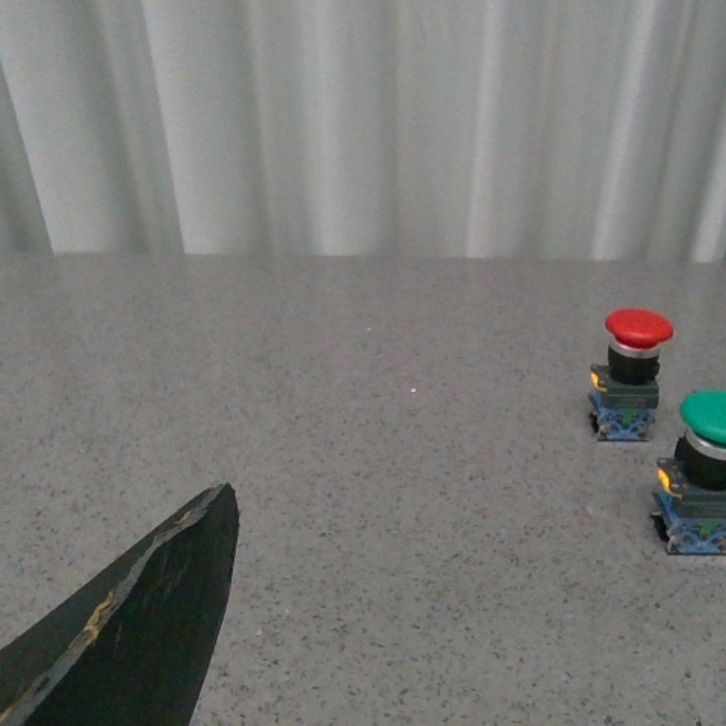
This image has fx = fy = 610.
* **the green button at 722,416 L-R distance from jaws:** 0.12m right
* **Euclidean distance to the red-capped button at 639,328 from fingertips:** 0.27m
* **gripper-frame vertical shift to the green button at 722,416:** 0.08m down
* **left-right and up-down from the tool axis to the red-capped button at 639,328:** 0.11m right; 0.08m down
